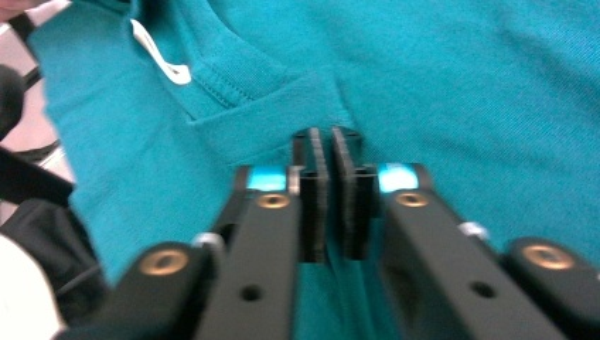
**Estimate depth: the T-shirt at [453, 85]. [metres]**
Roughly 0.105 metres

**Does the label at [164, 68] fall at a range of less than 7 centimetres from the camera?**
Nope

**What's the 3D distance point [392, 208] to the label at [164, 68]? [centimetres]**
Roughly 13.5 centimetres

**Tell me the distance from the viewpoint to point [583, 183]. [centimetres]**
Roughly 9.6 centimetres

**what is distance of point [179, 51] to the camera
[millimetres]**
Roughly 163 millimetres

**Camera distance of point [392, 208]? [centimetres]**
Roughly 7.3 centimetres

